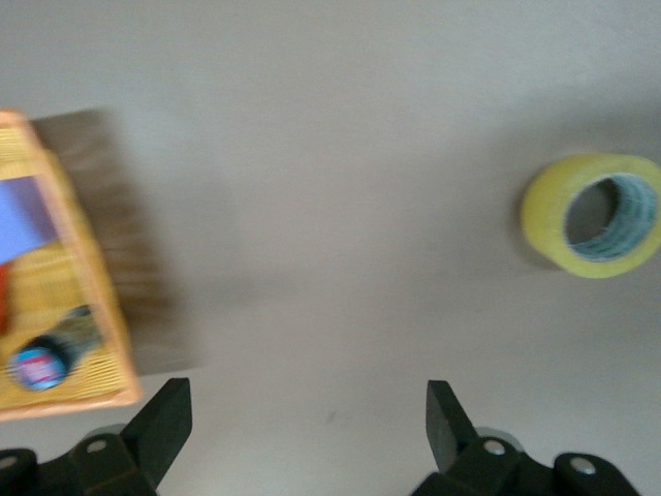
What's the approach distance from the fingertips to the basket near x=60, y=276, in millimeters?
Approximately 252 millimeters
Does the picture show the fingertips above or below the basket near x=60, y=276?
Below
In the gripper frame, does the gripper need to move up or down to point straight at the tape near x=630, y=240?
Up
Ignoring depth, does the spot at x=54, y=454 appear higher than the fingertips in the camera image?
No
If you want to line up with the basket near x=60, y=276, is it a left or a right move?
Left
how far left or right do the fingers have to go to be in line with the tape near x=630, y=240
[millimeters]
280 millimeters right
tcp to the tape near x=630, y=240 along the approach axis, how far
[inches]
Approximately 8.0 inches
